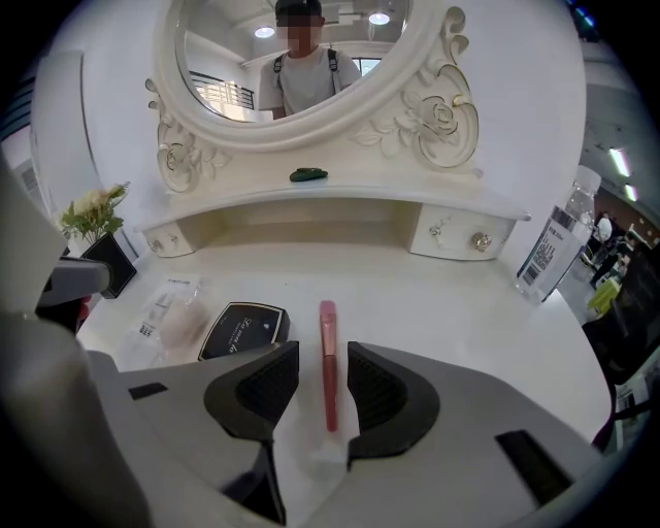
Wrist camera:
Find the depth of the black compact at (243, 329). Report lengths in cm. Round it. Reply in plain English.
11 centimeters or so.
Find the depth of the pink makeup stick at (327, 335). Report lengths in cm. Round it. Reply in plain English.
12 centimeters or so.
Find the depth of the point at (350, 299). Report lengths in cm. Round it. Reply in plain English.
16 centimeters or so.
